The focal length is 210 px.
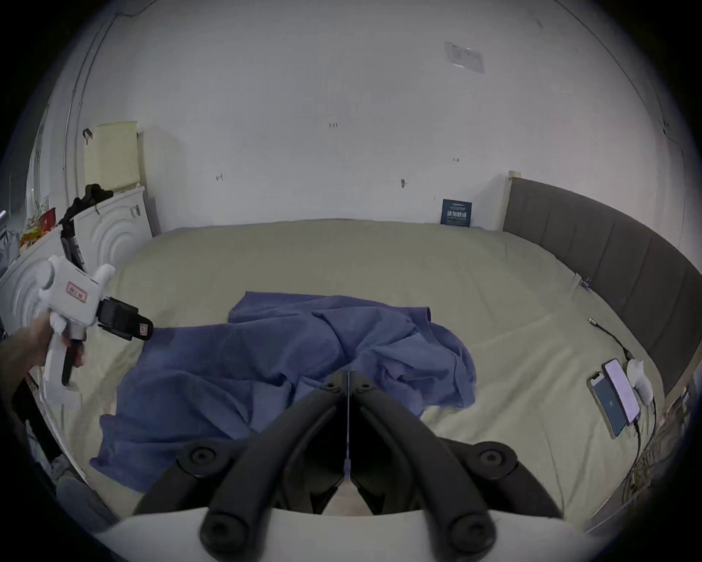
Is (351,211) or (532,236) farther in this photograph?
(351,211)

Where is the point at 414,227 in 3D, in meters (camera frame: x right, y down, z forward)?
(0.281, -0.238, 0.872)

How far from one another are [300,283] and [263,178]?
785 mm

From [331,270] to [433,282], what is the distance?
0.24 meters

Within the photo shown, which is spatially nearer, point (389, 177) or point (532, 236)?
point (532, 236)

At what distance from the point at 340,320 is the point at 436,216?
948mm

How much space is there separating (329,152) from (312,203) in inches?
10.41

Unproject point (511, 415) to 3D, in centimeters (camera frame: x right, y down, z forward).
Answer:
(20.8, 17.3, 17.8)

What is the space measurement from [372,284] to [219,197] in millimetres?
1055

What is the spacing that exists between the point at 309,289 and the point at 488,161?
3.620 feet

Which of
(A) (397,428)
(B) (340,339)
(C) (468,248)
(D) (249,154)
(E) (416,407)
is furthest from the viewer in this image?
(D) (249,154)

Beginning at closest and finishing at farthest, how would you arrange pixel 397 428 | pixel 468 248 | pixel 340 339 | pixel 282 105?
pixel 397 428, pixel 340 339, pixel 468 248, pixel 282 105

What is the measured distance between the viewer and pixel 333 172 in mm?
908

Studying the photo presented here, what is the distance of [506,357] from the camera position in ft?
0.84

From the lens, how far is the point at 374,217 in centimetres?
101.1

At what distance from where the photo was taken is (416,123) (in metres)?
0.77

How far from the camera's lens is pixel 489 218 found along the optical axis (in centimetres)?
97.3

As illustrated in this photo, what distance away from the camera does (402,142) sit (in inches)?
32.31

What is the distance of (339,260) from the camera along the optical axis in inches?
21.42

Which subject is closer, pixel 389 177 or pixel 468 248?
pixel 468 248

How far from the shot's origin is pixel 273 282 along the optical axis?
1.458ft

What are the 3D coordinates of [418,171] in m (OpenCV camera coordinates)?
(0.328, -0.532, 0.889)

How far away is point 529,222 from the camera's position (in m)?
0.69
